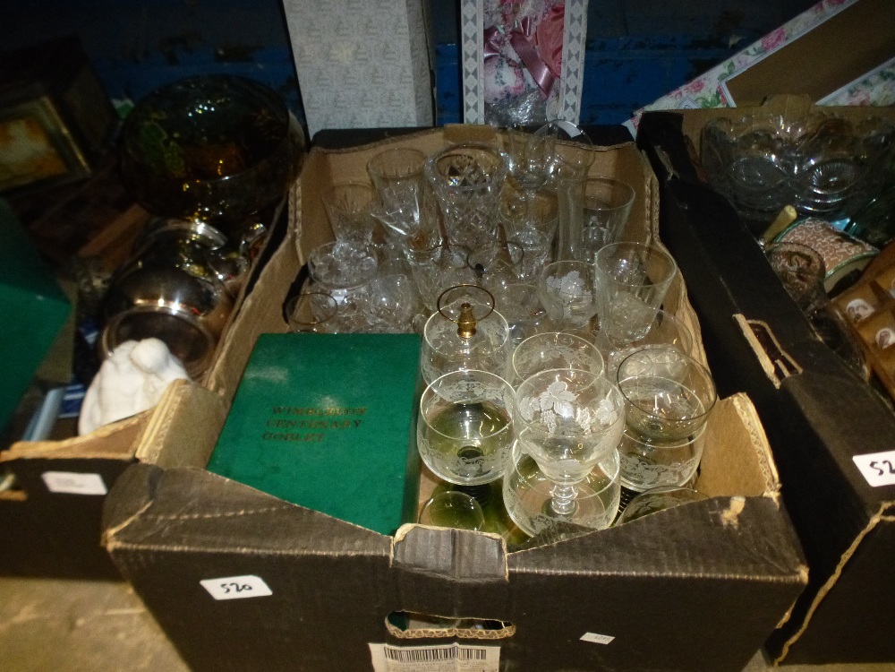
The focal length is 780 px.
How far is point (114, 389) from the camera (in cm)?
71.6
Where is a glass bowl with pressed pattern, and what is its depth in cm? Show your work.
Position in the image: (211, 150)
Edge pixels: (120, 157), (304, 142)
Apparent span = sqrt((304 - 120)^2 + (157 - 142)^2) = 185 px
Real span ≈ 22.5 cm
Distance from the camera = focal length * real span / apparent span = 780 * 22.5 / 185 = 94.9 cm
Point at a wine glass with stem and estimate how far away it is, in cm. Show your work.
Position in the image: (568, 427)
Edge pixels: (565, 517), (572, 368)
Apparent span = sqrt((572 - 565)^2 + (517 - 368)^2) = 149 px
Real span ≈ 11.8 cm
Distance from the camera = focal length * real span / apparent span = 780 * 11.8 / 149 = 61.8 cm
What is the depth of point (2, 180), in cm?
104.3
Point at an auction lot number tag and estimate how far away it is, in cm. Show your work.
Position in the image: (236, 587)
Edge pixels: (202, 587), (269, 589)
Apparent span = sqrt((269 - 202)^2 + (589 - 587)^2) = 67 px
Real span ≈ 4.7 cm
Distance from the camera = focal length * real span / apparent span = 780 * 4.7 / 67 = 54.7 cm
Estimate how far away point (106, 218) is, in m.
1.065
